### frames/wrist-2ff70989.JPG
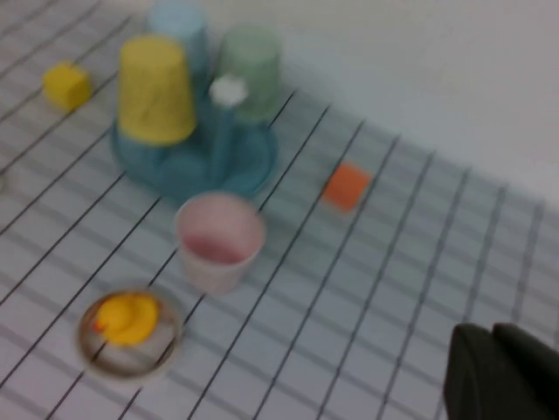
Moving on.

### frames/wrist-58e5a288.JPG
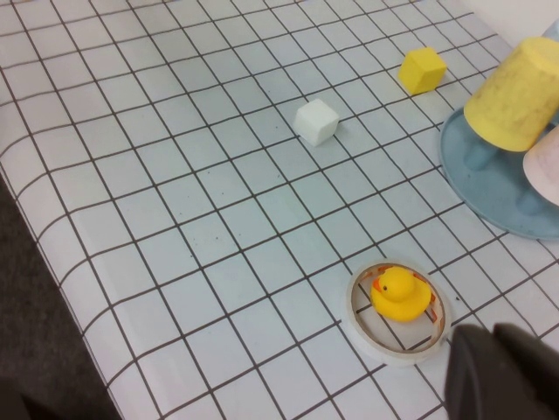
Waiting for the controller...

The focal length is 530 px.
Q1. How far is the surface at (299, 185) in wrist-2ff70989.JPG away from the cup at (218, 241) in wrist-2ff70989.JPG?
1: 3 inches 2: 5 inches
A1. 2

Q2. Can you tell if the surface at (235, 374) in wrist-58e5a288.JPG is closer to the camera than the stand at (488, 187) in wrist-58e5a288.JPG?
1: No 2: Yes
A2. 2

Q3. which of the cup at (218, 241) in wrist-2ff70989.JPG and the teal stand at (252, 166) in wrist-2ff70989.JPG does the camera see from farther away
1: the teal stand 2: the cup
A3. 1

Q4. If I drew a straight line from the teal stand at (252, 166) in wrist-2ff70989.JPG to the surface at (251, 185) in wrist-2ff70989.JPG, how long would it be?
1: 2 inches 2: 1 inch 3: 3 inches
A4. 2

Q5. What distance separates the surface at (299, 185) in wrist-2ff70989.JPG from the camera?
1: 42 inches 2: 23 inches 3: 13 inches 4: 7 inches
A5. 2

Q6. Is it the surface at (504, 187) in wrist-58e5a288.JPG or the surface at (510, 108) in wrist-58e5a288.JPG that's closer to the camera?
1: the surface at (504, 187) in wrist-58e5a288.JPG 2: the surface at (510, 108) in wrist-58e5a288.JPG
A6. 2

